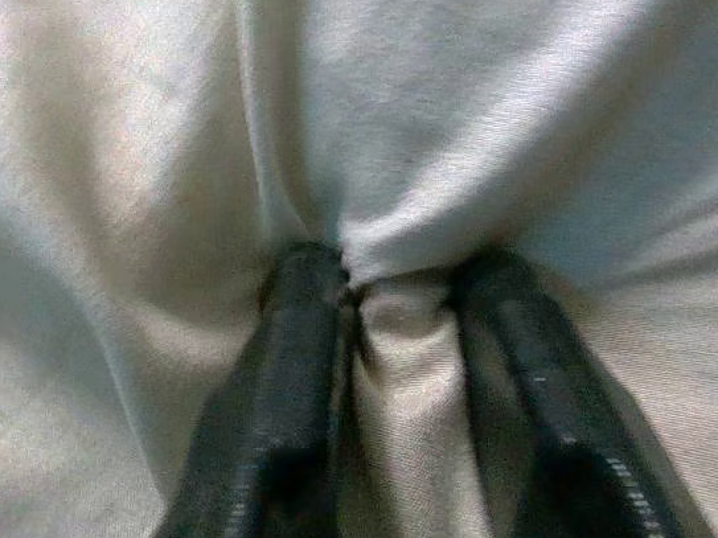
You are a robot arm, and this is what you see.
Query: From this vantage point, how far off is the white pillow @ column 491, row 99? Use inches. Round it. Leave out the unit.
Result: 3
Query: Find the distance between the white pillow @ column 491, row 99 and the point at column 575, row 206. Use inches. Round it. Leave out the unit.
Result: 1
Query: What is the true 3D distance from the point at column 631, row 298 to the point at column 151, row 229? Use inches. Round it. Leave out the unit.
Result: 3
